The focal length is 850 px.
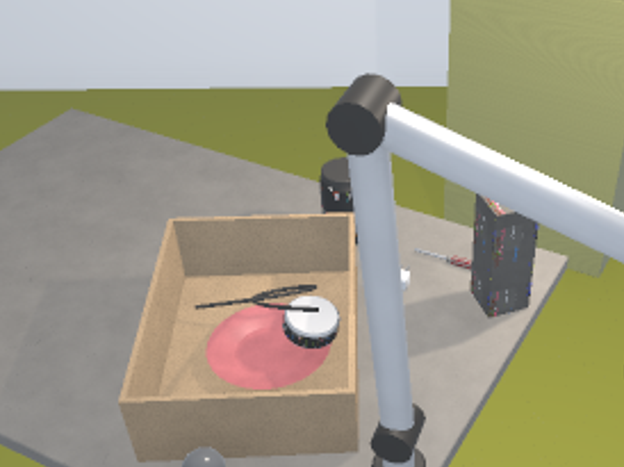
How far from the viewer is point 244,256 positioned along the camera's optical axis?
57.65 inches

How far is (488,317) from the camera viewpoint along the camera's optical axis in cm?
135.5

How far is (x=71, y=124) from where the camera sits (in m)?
1.956

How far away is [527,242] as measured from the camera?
1.283 meters

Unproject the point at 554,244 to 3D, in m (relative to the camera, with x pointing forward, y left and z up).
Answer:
(2.603, -0.757, -0.034)

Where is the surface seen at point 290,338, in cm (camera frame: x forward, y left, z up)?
(129.7, 3.1, -15.9)

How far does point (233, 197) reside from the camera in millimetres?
1688

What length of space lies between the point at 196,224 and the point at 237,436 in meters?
0.409

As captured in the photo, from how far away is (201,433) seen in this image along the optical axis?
45.11 inches

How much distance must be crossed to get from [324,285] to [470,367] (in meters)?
0.304

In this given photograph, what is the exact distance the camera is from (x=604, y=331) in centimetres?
238.8

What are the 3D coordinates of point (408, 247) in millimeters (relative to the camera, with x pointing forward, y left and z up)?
(1523, -174, -25)

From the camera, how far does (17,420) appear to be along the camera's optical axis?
1266mm

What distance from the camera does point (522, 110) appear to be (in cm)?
241.6
